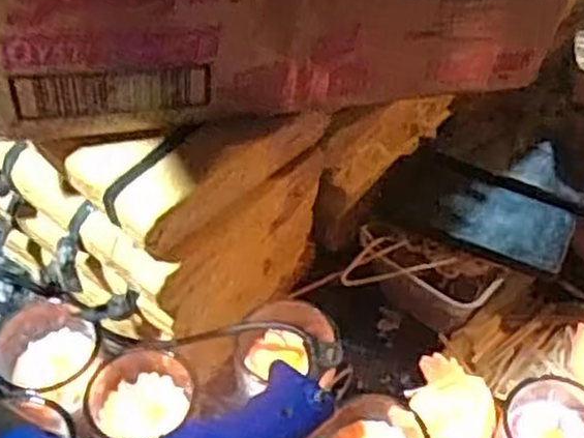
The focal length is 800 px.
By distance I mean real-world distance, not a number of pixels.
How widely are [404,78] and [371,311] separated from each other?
235 millimetres

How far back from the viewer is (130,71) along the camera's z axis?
1.476 ft

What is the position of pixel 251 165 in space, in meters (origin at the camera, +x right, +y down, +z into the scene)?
(-0.025, -0.034, 0.508)

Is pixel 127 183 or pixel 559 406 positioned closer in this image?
pixel 127 183

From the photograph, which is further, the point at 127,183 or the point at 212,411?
the point at 212,411

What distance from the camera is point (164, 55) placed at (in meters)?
0.44

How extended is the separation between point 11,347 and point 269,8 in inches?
12.54

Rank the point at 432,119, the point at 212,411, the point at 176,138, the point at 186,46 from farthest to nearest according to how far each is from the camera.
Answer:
the point at 432,119
the point at 212,411
the point at 176,138
the point at 186,46

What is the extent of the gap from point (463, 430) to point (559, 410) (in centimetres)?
6.9

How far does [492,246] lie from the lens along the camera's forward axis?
62.6 centimetres

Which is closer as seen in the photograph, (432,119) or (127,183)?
(127,183)

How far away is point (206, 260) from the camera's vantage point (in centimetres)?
52.9

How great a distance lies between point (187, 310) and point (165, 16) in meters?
0.21

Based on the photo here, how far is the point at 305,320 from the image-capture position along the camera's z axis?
22.68 inches

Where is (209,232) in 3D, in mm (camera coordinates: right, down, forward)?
(-52, 8, 516)

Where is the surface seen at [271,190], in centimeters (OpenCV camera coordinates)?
(-1.4, -2.0, 54.3)

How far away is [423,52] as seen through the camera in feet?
1.62

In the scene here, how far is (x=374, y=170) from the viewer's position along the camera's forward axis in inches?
25.79

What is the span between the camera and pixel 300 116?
513 millimetres

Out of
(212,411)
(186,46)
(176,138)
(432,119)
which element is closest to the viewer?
(186,46)

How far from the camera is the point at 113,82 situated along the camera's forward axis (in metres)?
0.45

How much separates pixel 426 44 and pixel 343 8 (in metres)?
0.07
